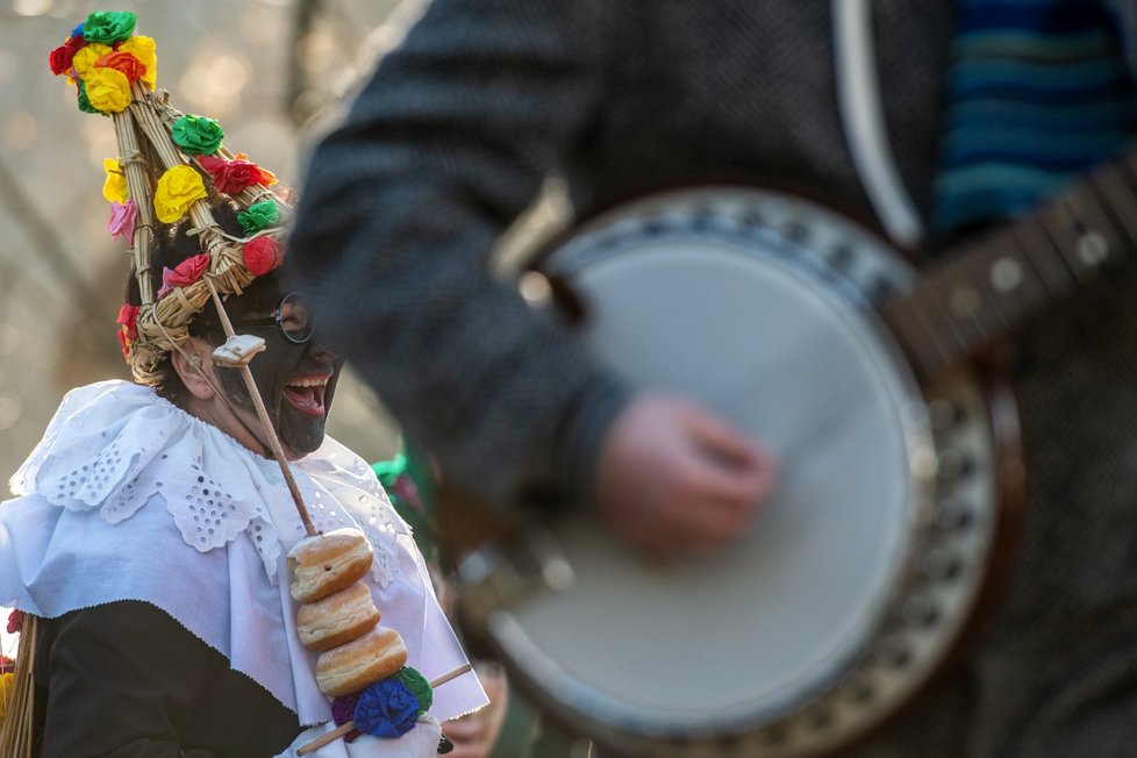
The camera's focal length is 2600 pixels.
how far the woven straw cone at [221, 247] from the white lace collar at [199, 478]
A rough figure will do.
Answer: 1 foot
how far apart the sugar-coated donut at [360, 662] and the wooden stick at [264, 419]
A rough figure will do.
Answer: 1 foot
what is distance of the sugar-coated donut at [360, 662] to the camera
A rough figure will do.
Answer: 9 feet
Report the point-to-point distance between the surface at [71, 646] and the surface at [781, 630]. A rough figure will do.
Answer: 4 feet
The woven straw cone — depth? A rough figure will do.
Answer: 10 feet
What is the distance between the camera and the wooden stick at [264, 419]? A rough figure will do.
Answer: 10 feet
